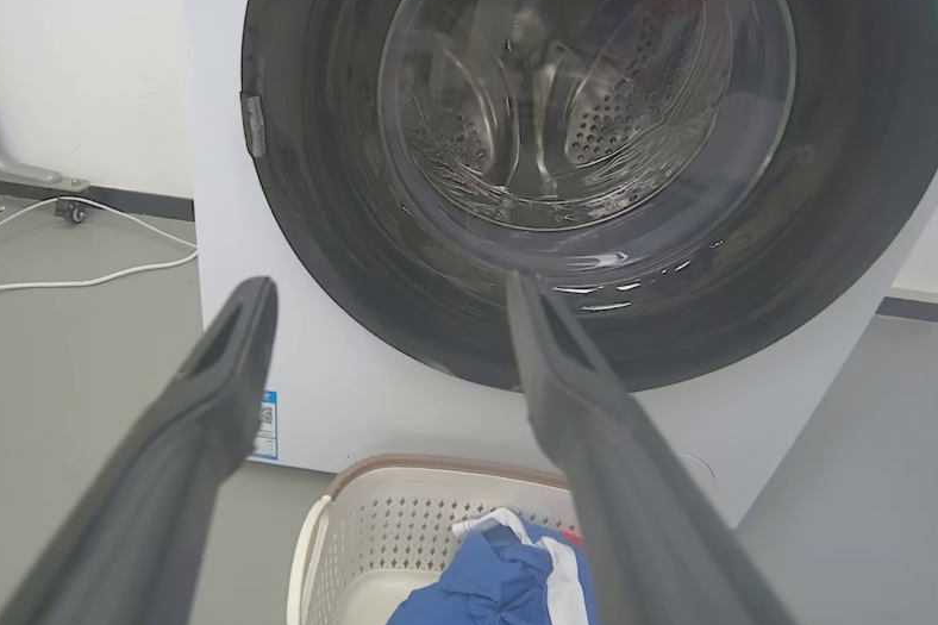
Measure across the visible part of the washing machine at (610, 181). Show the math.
Real span ≈ 55.9 cm
Edge pixels: (195, 181), (932, 181)
Span in pixels = 932 − 195 = 737 px
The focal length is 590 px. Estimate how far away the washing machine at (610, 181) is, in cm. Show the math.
Distance = focal length × real span / span in pixels = 590 × 55.9 / 737 = 44.8 cm
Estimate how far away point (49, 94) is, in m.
1.100
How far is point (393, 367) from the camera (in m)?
0.583
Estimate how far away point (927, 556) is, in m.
0.686
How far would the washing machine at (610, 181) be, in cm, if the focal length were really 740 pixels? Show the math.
Distance = focal length × real span / span in pixels = 740 × 55.9 / 737 = 56.1 cm
